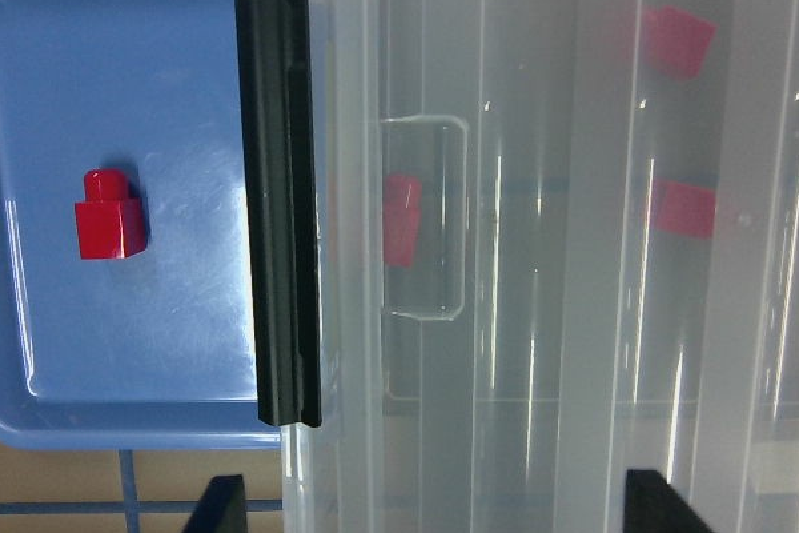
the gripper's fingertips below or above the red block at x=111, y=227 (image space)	Below
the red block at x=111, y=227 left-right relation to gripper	Left
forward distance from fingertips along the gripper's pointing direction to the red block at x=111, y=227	24.1 centimetres
